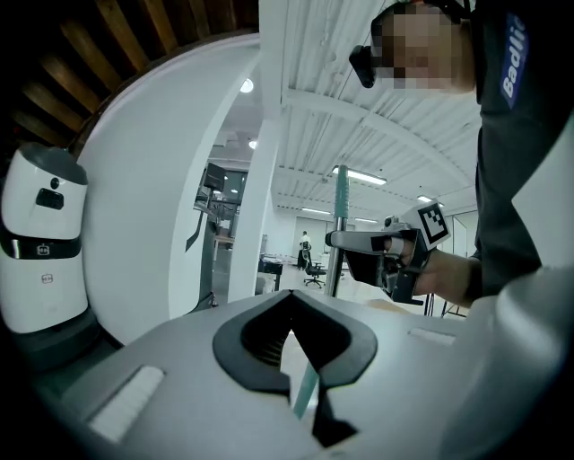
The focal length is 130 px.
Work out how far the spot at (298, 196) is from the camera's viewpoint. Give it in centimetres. 479.9 centimetres.
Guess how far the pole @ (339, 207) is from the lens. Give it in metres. 0.206 metres.
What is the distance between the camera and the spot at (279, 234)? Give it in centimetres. 623.5 centimetres.
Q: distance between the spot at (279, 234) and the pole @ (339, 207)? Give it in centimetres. 606.9 centimetres.
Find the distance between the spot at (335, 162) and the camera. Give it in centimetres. 254.2 centimetres.
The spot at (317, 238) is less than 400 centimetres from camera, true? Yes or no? No.
